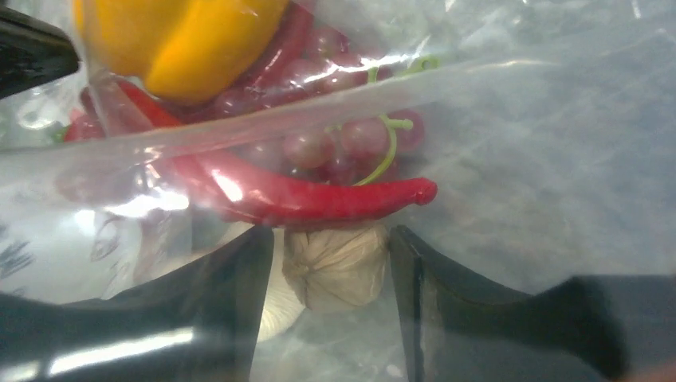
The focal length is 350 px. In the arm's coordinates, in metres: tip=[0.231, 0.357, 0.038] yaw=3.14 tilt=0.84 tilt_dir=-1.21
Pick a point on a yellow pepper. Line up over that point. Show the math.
Yellow pepper: pixel (184, 44)
Where the gripper would land: (331, 232)
Offset right in the picture ≈ -0.044 m
Offset up in the picture ≈ 0.075 m
Picture right, in the arm's axes = (cos(yaw), sin(yaw)) = (cos(3.14), sin(3.14)) = (-1.000, 0.002)
Picture up, in the arm's axes = (-sin(yaw), cos(yaw)) = (-0.002, -1.000)
Move = offset right × picture right + offset up × picture up = -0.044 × (-1.000, 0.002) + 0.075 × (-0.002, -1.000) = (0.044, -0.075) m
New position = tip + move = (0.231, 0.357) + (0.044, -0.075) = (0.275, 0.282) m
Length of the move = √(0.044² + (-0.075)²) = 0.087 m
Lined up before the move (within 0.02 m)? 0.087 ≥ 0.02, so no
